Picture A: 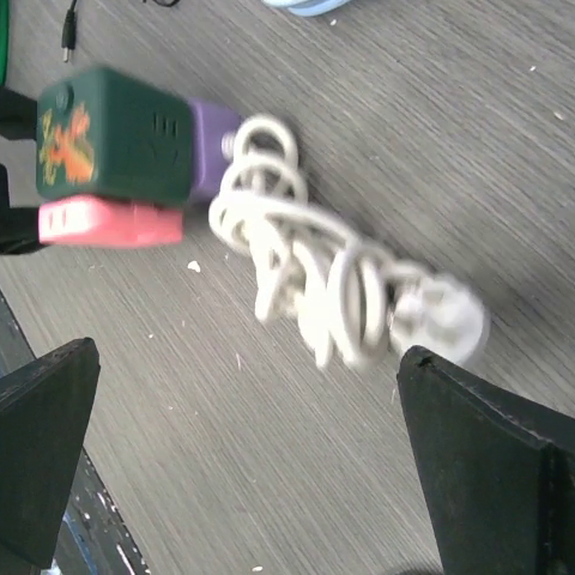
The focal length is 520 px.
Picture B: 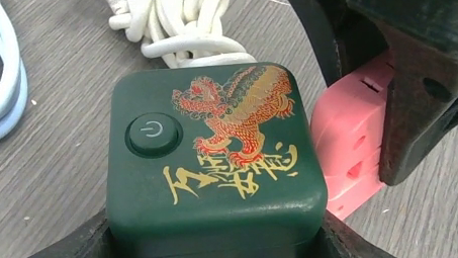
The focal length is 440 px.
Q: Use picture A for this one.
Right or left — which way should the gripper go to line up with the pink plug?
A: Left
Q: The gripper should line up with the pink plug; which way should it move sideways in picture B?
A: Right
